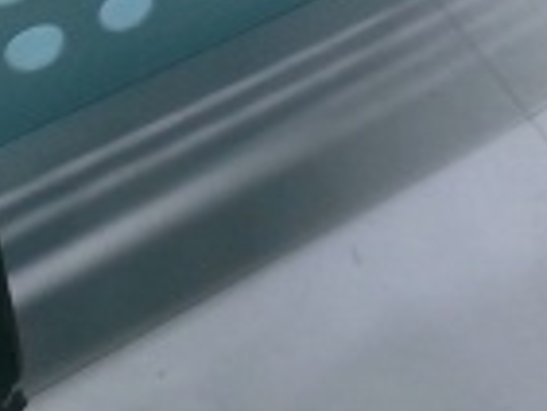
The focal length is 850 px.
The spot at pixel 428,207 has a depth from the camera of 14 centimetres.
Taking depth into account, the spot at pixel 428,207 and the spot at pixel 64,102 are 6 centimetres apart.
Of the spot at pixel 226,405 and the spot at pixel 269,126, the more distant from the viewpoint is the spot at pixel 269,126.
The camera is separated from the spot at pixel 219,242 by 14 centimetres.
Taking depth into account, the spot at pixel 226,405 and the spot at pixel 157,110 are 5 centimetres apart.
